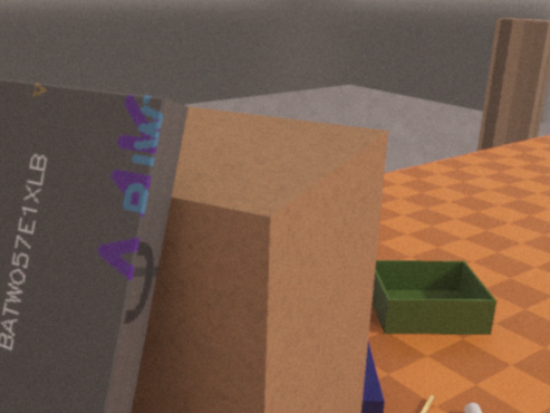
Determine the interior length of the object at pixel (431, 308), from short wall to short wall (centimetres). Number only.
6
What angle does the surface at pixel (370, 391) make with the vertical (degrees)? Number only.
90
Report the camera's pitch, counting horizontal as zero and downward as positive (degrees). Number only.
20
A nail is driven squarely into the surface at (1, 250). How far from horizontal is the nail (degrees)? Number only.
22
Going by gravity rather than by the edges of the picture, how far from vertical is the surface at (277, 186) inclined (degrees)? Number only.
90
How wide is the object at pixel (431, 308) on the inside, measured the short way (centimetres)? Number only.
5
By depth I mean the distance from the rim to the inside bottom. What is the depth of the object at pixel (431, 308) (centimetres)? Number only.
2
